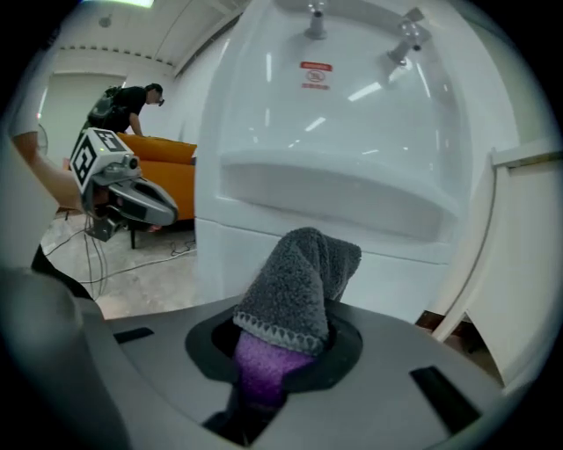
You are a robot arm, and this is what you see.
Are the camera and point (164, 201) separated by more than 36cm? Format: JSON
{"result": false}
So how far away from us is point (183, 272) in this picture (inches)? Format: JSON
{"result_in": 22.2}
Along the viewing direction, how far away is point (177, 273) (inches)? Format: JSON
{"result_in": 21.4}
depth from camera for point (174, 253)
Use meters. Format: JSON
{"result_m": 0.672}
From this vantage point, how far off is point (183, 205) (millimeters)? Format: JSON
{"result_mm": 805}
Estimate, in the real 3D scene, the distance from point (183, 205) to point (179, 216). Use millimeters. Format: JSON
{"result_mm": 83}
